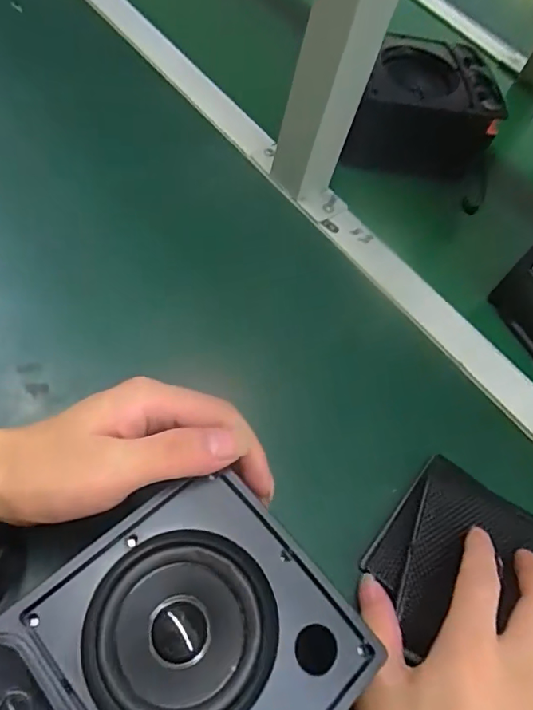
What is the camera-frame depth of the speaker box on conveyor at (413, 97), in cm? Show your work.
Edges: (355, 115), (508, 115)
True size across the line of sight ≈ 15.4 cm
Size in the image = 508 - 355 = 153 px
Focal length ≈ 530 px
Depth = focal length × true size / size in the image = 530 × 15.4 / 153 = 53.3 cm
